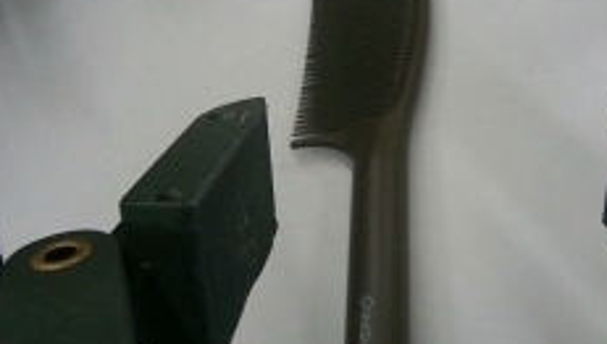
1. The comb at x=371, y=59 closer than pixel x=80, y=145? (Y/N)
Y
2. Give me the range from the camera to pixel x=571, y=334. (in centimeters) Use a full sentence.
In this image, the depth of pixel x=571, y=334 is roughly 14.9 cm.
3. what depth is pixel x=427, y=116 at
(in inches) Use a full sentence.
Looking through the camera, pixel x=427, y=116 is about 7.8 in away.
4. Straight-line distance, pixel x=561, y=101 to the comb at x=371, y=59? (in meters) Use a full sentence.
From pixel x=561, y=101 to the comb at x=371, y=59 it is 0.069 m.
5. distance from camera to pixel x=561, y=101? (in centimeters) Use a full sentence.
Relative to the camera, pixel x=561, y=101 sits at a depth of 17.7 cm.
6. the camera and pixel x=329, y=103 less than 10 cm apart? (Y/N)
N
